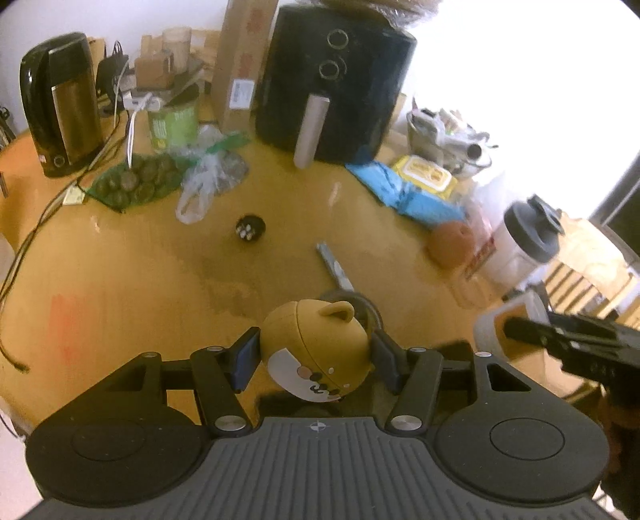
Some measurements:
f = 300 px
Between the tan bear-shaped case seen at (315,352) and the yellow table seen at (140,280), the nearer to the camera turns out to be the tan bear-shaped case.
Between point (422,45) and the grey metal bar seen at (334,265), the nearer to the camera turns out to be the grey metal bar seen at (334,265).
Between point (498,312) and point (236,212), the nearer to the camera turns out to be point (498,312).
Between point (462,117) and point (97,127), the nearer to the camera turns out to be point (97,127).
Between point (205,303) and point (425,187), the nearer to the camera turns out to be point (205,303).
